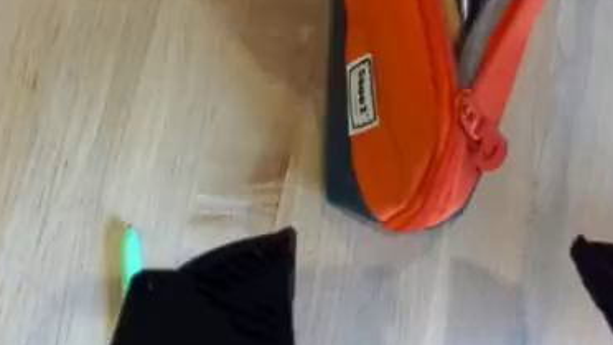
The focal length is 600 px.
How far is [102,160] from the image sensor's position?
13.05 inches

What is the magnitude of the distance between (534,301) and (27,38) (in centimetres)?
32.2

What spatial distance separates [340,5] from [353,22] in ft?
0.18

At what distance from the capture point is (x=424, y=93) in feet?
0.89

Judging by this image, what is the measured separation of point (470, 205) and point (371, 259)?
0.07 meters

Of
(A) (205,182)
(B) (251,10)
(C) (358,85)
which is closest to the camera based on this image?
(C) (358,85)

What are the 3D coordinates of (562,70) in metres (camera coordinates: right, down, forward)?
(0.153, -0.061, 0.364)

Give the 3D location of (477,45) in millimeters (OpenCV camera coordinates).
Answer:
(75, -56, 269)

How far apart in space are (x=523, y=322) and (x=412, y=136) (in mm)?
132

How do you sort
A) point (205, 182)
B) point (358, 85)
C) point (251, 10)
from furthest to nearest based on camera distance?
point (251, 10), point (205, 182), point (358, 85)

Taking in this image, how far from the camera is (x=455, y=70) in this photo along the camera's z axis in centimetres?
26.9

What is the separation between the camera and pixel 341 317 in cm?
32.1

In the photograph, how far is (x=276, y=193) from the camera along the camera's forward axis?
1.096 ft

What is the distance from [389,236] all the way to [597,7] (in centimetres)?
19.4

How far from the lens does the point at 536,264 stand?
33.6cm

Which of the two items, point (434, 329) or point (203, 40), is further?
point (203, 40)

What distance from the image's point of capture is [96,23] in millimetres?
350

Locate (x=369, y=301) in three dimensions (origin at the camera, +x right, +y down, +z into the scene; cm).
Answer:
(3.5, 7.0, 32.4)

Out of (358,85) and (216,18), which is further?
(216,18)

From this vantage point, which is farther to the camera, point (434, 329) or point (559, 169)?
point (559, 169)

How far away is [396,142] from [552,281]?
131mm

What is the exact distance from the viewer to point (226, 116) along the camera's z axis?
1.123ft

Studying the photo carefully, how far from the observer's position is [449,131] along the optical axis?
0.866ft
